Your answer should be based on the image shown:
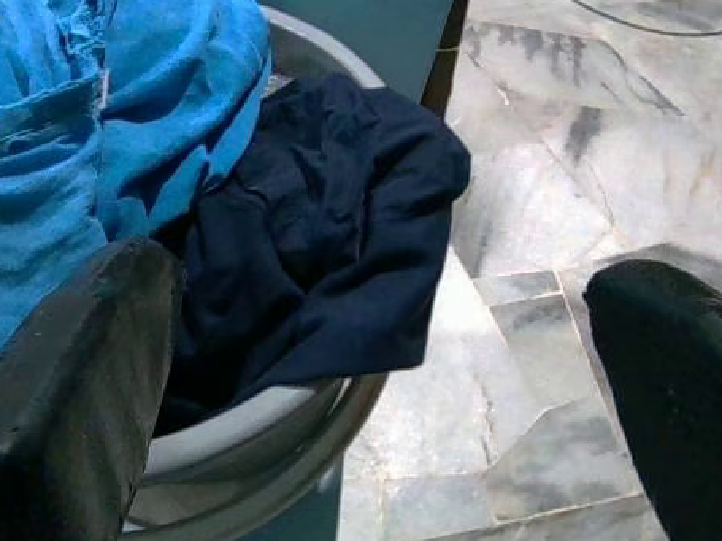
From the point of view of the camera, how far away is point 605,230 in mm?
1102

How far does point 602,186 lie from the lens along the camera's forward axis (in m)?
1.158

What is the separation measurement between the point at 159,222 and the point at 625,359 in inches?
9.54

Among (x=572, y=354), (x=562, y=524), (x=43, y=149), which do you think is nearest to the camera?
(x=43, y=149)

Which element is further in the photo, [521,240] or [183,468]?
[521,240]

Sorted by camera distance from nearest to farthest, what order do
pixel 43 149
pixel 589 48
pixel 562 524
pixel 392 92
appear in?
pixel 43 149 → pixel 392 92 → pixel 562 524 → pixel 589 48

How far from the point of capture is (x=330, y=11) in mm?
440

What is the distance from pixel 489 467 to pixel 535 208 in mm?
471

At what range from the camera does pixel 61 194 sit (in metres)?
0.243

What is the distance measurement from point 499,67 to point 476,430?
789 mm

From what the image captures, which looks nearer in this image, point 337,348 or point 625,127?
point 337,348

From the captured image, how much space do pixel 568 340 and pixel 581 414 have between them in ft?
0.387

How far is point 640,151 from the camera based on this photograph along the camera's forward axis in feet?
3.988

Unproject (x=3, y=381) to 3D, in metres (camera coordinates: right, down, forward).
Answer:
(-0.035, 0.011, 0.061)

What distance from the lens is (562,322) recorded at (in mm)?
993

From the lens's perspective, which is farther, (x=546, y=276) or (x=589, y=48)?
(x=589, y=48)

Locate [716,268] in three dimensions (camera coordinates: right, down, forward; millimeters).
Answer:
(583, -3, 1071)

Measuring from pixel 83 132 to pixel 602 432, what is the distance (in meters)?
0.828

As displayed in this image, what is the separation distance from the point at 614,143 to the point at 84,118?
3.762 ft

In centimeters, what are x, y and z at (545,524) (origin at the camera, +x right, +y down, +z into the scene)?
(23.2, 32.1, 82.1)

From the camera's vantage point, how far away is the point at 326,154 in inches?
12.80

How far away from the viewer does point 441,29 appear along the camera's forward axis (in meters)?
0.444

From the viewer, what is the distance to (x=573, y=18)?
4.733ft
